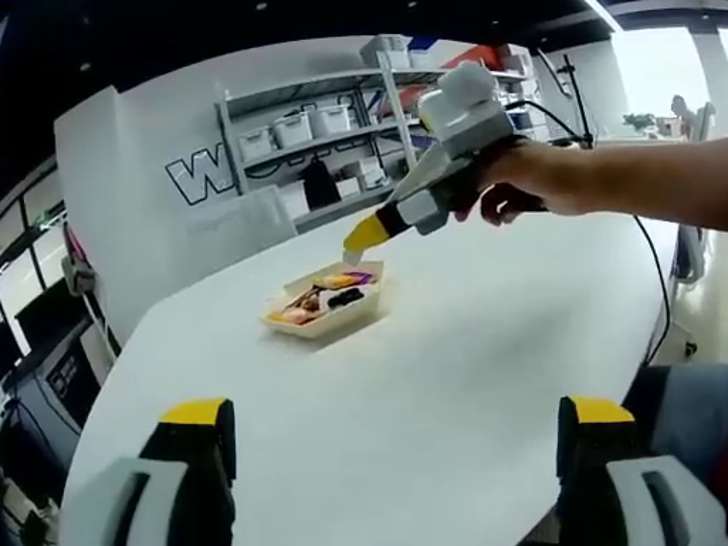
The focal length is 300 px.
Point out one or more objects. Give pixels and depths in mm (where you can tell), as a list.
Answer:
- cable (659, 268)
- white table (474, 355): 267 mm

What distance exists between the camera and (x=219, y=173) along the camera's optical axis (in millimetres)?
2422

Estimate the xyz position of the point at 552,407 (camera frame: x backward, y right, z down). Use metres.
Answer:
(-0.175, 0.139, 0.103)

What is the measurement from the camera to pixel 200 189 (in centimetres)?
236.4

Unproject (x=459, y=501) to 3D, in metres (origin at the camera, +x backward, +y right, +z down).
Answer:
(-0.140, 0.055, 0.144)

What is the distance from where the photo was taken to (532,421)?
0.173 m

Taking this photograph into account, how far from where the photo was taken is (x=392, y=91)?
7.661 feet

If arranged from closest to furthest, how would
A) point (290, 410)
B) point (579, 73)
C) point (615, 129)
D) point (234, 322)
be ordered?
point (290, 410)
point (234, 322)
point (615, 129)
point (579, 73)

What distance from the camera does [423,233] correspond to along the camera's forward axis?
10.31 inches

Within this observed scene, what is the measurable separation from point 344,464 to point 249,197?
120.9 centimetres

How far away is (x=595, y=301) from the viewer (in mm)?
259

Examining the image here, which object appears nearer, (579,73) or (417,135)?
(417,135)

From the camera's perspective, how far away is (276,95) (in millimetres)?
2213

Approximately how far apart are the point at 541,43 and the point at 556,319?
19.366 ft

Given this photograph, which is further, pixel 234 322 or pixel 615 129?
pixel 615 129

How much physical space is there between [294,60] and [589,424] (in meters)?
3.427

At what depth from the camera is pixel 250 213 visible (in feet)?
3.918

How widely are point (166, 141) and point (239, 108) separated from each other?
757mm
